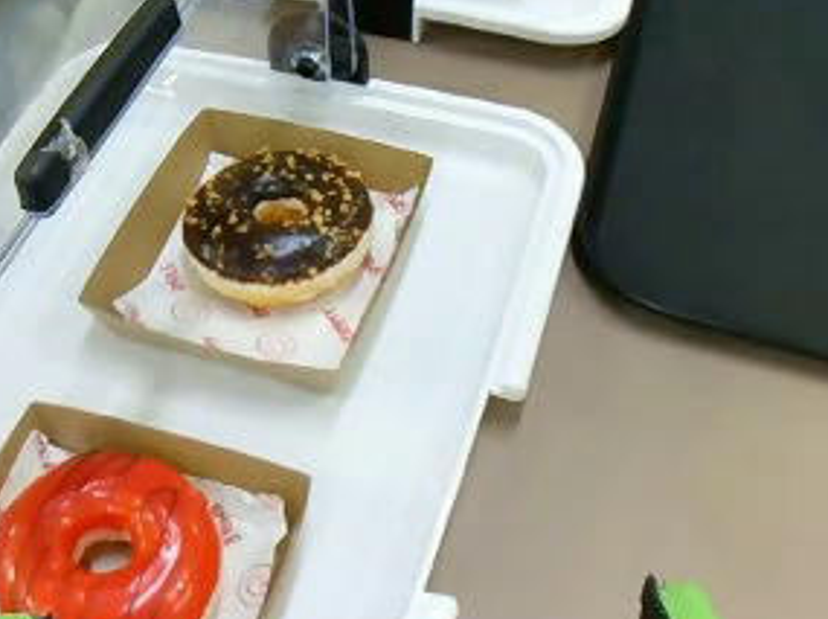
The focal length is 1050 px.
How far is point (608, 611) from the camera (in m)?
0.40
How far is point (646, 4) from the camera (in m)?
0.65
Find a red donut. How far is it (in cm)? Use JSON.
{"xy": [126, 617], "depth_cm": 37.9}
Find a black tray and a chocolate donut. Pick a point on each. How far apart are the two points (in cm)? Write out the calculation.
Black tray: pixel (803, 187), depth ≈ 54.2 cm
Chocolate donut: pixel (280, 225), depth ≈ 51.3 cm
Offset in the image plane ≈ 29.8 cm
Depth offset = 54.2 − 51.3 = 2.9 cm
Distance = √(offset in the image plane² + depth offset²) = √(29.8² + 2.9²) = 29.9 cm
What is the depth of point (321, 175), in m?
0.52
